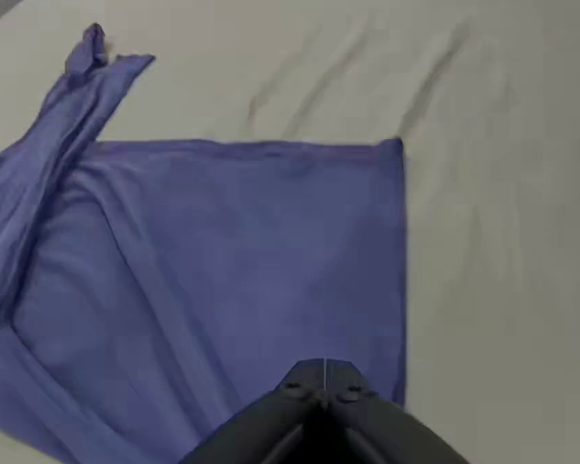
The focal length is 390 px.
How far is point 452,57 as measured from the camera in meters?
0.442

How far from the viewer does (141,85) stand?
498 mm

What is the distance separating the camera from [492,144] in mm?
343

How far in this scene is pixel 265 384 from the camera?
0.819ft

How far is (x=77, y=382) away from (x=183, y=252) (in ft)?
0.453

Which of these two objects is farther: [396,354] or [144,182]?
[144,182]

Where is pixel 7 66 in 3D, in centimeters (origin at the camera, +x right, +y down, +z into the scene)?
(-66.8, -36.7, 70.1)

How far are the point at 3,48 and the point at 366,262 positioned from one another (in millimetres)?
1112

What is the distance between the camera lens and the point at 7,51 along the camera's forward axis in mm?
772

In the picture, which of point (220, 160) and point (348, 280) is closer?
point (348, 280)

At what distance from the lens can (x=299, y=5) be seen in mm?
593

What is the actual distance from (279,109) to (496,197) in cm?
24.6

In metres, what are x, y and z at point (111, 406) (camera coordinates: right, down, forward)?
(-0.132, 0.128, 0.251)

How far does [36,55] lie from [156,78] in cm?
44.6

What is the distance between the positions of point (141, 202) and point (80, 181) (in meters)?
0.100

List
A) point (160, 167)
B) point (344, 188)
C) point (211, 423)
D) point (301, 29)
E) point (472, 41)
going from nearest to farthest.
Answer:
point (211, 423) → point (344, 188) → point (160, 167) → point (472, 41) → point (301, 29)

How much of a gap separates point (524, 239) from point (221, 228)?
252 mm

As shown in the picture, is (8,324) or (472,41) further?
(472,41)

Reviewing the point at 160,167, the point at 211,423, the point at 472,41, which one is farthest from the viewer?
the point at 472,41

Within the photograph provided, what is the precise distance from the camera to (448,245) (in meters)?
0.287

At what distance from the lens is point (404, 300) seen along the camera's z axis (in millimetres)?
267

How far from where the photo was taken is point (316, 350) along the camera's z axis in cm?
25.7

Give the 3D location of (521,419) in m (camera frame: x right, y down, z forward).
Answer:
(0.144, 0.123, 0.202)
